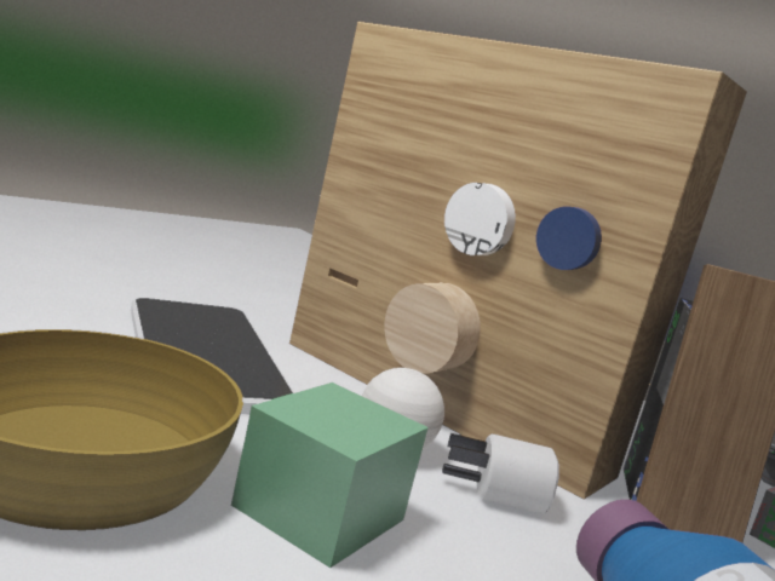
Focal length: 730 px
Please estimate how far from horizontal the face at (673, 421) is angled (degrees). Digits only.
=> 77
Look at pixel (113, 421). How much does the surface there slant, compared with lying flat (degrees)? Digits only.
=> 0
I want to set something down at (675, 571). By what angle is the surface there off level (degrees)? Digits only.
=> 43
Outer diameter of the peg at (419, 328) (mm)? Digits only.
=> 45
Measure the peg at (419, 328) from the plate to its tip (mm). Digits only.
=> 21
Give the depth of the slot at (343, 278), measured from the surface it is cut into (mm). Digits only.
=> 4
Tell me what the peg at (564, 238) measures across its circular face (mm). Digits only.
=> 29
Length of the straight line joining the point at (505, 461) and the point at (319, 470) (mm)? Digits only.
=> 96
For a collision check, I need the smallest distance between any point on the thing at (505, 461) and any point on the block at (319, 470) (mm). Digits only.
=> 35
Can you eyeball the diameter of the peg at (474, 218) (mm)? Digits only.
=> 36
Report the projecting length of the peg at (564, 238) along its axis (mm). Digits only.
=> 7
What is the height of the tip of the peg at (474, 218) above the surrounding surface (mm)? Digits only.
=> 8
